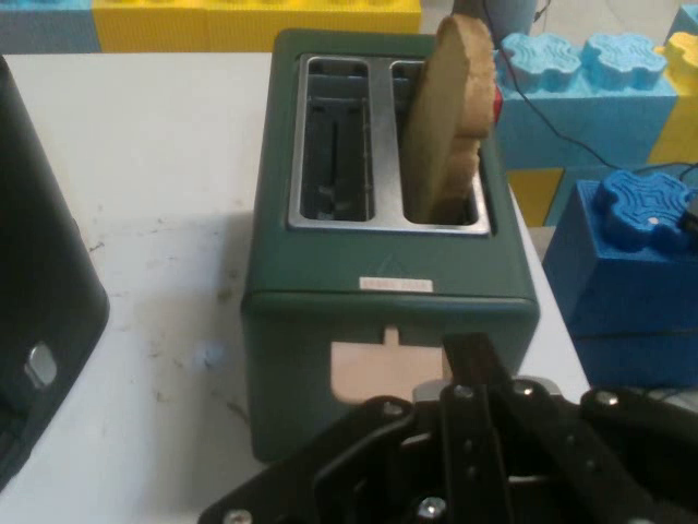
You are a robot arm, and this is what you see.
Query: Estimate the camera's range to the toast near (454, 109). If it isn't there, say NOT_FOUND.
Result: That's 299 millimetres.
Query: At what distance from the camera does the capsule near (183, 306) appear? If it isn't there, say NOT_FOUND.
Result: NOT_FOUND
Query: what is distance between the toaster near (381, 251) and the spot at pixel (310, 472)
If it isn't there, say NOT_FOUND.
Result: About 178 millimetres apart.
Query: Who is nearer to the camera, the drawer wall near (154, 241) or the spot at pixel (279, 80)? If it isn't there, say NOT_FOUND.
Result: NOT_FOUND
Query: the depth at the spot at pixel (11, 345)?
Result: I'd say 344 millimetres.
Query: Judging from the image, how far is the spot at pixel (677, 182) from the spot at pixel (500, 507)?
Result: I get 897 millimetres.
